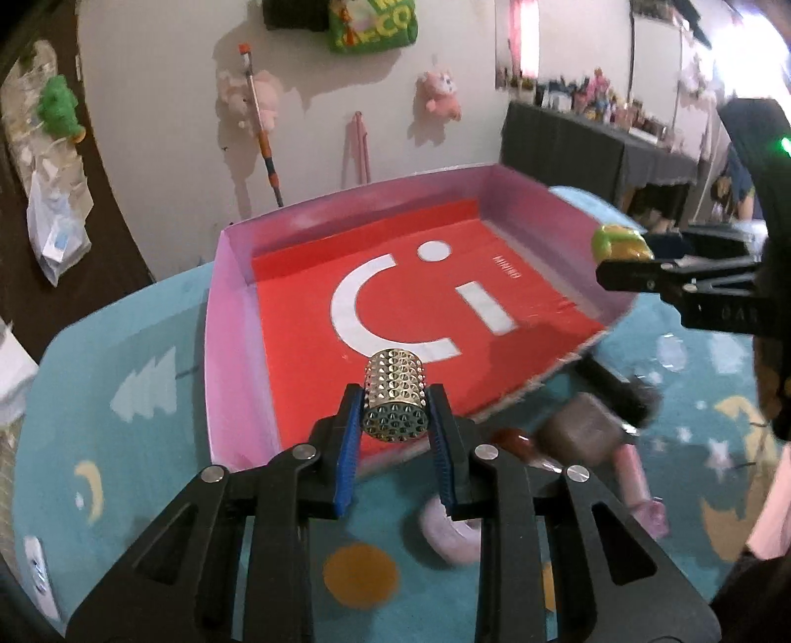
Looking at this photo, what's the depth of the pink round case at pixel [449, 533]? Tell me briefly.
Somewhere near 4.6 inches.
The gold studded cylinder — real length? Tell me briefly.
My estimate is 1.5 inches.
From the camera, how far is the orange disc? Tell me briefly.
4.3 inches.
Please compare the dark table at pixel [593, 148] and the brown case at pixel [583, 431] and say which is nearer to the camera. Tell me briefly.
The brown case is closest.
Camera distance of the pink box? Tell me briefly.
It's roughly 8.1 inches from the lens.
Jaw opening for the gold studded cylinder? Tell me briefly.
Around 0.9 inches, I'd say.
In terms of depth, which comes first from the camera: the red ball or the gold studded cylinder? Tell me briefly.
I'd say the gold studded cylinder.
